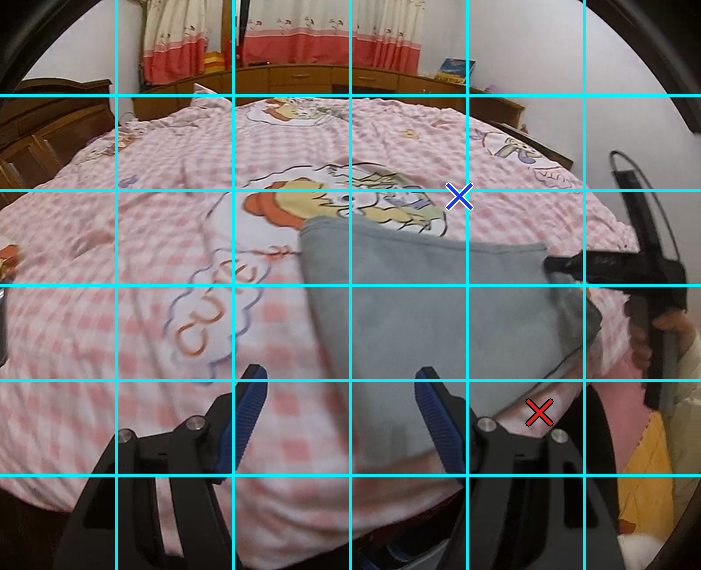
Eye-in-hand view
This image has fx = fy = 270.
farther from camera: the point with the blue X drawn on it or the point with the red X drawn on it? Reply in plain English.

Of the pair the point with the blue X drawn on it and the point with the red X drawn on it, the one farther out is the point with the blue X drawn on it.

